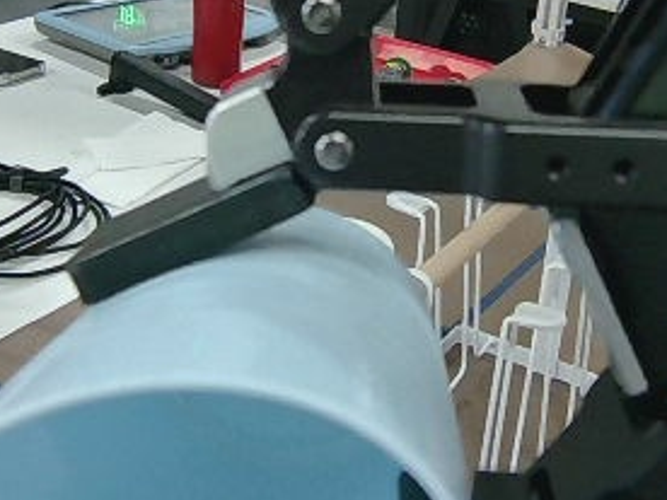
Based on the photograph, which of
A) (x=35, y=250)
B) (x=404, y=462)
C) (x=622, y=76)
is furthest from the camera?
(x=35, y=250)

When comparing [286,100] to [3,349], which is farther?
[3,349]

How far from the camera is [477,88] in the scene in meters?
0.169

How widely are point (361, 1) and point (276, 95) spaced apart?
0.060ft

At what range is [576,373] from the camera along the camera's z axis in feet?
2.459

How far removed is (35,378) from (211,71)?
50.81 inches

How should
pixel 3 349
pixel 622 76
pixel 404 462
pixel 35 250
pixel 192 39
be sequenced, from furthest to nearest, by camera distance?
pixel 192 39
pixel 35 250
pixel 3 349
pixel 622 76
pixel 404 462

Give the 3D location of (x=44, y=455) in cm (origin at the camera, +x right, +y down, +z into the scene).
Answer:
(-4.5, 3.2, 18.1)

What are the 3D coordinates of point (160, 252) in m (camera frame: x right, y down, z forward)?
(-0.025, 0.000, 0.164)

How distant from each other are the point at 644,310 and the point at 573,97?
0.033 metres

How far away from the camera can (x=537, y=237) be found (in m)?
0.952

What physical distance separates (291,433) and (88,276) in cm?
6.7

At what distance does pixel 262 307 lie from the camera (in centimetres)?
15.1

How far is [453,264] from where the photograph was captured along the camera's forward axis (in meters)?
0.549

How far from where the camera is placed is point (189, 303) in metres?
0.152

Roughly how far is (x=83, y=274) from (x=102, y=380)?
3.4 cm

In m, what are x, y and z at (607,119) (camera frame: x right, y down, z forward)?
(0.038, -0.018, 0.153)

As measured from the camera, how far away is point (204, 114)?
129.6 centimetres

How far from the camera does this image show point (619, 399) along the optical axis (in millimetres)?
177

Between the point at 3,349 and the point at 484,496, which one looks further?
the point at 3,349

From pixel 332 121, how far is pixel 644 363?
0.058 m

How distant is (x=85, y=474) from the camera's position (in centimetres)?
18.8

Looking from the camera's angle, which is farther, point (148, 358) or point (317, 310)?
point (317, 310)
